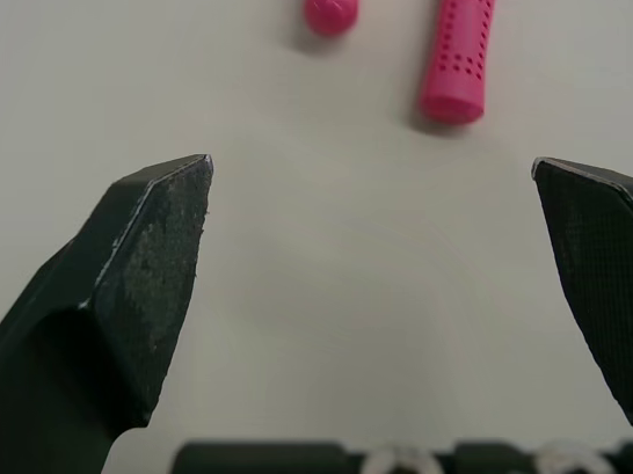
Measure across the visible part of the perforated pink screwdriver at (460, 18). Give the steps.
Physical span ≈ 1.9 cm
Endpoints: (439, 16), (491, 22)
Apparent span = √((491 − 439)² + (22 − 16)²) = 52 px
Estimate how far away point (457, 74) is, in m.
0.15
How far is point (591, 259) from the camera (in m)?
0.08
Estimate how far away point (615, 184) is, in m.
0.07
